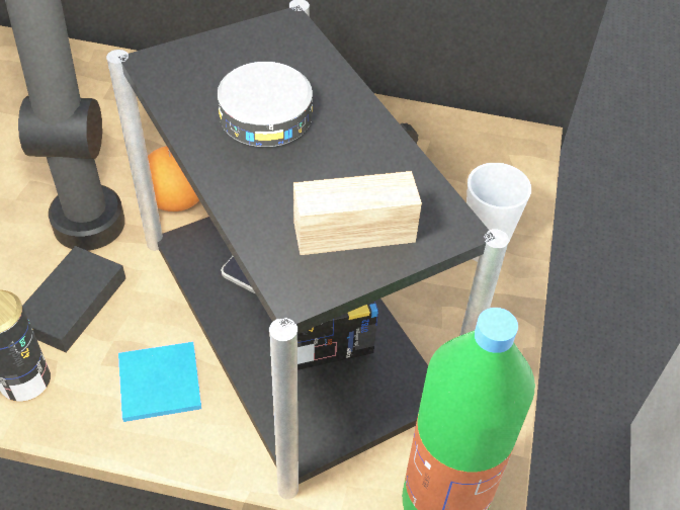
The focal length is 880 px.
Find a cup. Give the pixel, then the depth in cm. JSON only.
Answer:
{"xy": [498, 192], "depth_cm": 106.2}

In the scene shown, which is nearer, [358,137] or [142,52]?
[358,137]

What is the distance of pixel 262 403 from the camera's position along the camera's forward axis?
0.932m

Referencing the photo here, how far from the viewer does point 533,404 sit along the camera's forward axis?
958mm

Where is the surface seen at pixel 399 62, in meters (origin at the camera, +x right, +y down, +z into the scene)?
(0.085, -0.276, 1.251)

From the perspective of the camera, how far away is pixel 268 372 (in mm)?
956

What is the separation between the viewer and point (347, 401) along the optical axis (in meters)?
0.937

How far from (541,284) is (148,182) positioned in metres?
0.483

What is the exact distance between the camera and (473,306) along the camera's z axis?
2.602 feet

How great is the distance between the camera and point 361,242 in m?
0.713

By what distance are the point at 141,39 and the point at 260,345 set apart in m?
0.591

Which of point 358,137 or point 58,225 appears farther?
point 58,225

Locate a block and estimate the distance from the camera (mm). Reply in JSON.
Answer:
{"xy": [355, 213], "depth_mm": 684}

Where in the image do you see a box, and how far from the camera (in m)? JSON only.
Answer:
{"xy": [72, 296], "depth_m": 0.997}

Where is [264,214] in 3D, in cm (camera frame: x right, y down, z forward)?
(-6.3, -3.4, 73.9)

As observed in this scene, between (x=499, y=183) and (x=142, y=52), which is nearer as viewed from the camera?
(x=142, y=52)

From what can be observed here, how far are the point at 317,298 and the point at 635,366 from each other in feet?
4.602

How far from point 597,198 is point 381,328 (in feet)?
4.541

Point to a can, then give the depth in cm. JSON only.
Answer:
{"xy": [8, 344], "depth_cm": 86.0}

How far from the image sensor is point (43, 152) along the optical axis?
0.959 m

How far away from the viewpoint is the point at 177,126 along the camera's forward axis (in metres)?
0.803
